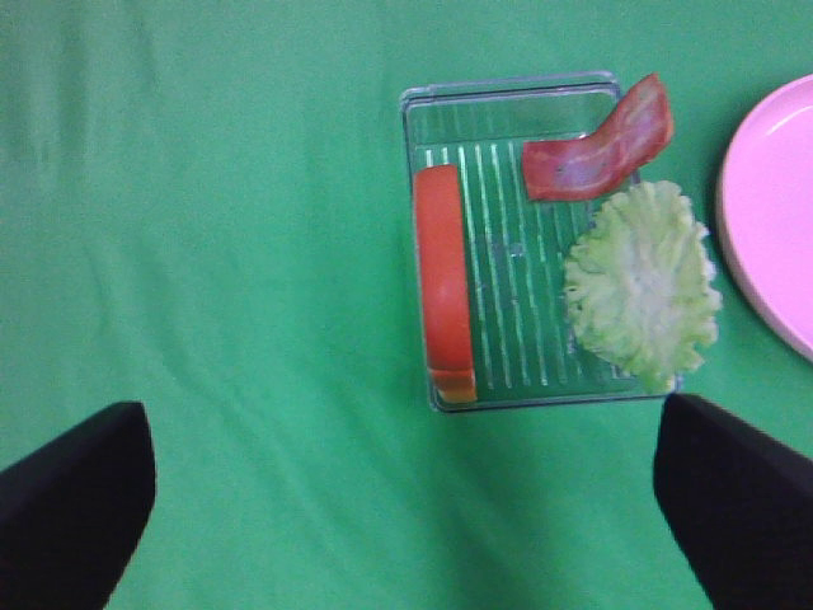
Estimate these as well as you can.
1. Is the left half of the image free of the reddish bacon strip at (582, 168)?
Yes
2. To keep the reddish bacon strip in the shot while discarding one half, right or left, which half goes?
Left
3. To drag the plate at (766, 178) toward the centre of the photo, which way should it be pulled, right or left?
Left
